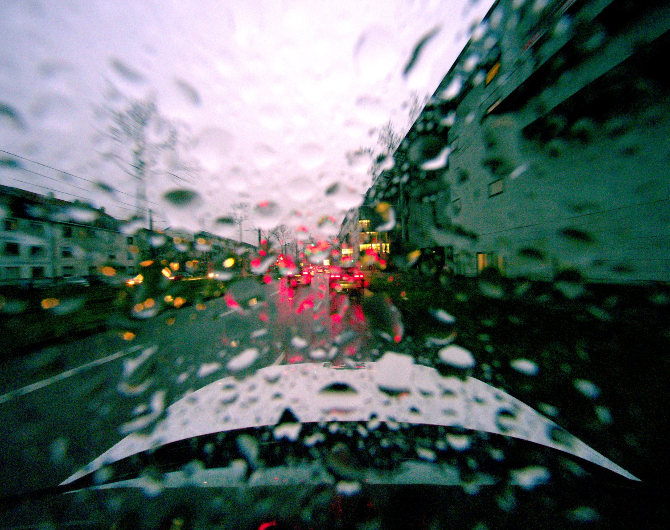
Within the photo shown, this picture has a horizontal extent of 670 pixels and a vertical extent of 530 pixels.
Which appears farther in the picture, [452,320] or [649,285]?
[649,285]

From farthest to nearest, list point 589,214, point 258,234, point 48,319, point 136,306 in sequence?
point 258,234 > point 589,214 > point 136,306 > point 48,319

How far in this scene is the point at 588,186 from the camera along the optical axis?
41.2 ft

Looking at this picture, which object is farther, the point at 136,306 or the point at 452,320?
the point at 136,306

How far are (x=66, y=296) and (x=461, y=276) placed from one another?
30.1 m

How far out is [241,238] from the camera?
23.2 metres

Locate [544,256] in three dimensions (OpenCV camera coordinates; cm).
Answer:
(1262, -52, 1531)

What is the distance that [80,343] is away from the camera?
561 centimetres

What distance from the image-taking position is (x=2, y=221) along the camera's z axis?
32582 millimetres

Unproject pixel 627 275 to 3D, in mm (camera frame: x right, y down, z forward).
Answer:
(12866, 452, 11088)

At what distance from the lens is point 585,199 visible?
12.7 metres

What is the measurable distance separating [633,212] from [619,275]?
9.03 feet

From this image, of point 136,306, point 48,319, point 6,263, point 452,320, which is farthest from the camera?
point 6,263

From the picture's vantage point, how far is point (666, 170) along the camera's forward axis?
31.9 ft

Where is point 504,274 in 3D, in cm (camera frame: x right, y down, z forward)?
(1253, 71, 1880)

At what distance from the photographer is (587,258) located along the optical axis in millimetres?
12814

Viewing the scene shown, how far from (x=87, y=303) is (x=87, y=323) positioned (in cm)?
744

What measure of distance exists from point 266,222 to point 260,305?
27240mm

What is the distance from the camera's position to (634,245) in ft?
35.4

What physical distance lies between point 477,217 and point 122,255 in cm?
6174

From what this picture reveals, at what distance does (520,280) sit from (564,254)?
3698 mm

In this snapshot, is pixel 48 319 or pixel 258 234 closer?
pixel 48 319

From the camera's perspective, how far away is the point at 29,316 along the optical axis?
27.7ft
